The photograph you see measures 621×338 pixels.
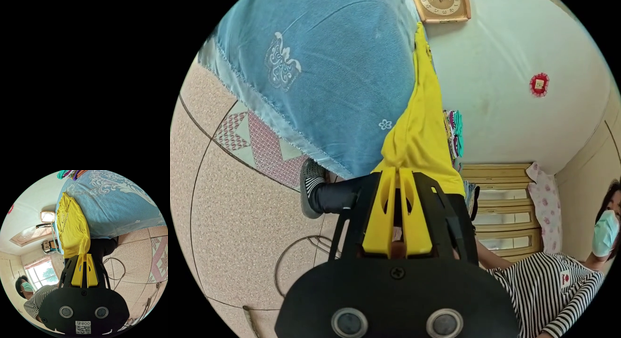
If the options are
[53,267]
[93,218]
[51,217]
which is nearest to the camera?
[93,218]

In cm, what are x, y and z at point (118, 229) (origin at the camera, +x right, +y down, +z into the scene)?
(17.5, -13.0, 19.3)

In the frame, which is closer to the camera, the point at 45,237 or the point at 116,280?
the point at 116,280

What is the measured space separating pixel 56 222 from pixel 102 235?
3.011ft

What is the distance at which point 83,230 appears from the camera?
242 mm

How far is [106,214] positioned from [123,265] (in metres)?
0.761

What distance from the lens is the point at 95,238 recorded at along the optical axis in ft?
1.033

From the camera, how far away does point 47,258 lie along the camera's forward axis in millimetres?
2586

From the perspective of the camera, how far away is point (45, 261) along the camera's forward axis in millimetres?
2523

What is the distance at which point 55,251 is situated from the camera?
98.31 inches

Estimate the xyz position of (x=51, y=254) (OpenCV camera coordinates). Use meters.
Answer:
(-2.158, -0.018, 2.829)

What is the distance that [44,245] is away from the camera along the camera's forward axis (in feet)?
6.469

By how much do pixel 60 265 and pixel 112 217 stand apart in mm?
3602

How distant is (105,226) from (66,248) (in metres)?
0.551

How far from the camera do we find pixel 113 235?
0.335m

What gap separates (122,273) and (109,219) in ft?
2.776

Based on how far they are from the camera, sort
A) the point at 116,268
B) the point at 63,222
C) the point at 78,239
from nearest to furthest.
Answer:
the point at 78,239 → the point at 63,222 → the point at 116,268

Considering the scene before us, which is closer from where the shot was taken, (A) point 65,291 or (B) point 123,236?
(A) point 65,291

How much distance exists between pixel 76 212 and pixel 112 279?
1.143 meters

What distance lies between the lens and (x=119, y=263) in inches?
25.38

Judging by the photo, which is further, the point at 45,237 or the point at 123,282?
the point at 45,237

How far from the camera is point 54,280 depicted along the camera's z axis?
2929mm

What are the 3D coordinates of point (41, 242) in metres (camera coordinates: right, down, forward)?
(-2.229, -0.632, 1.928)
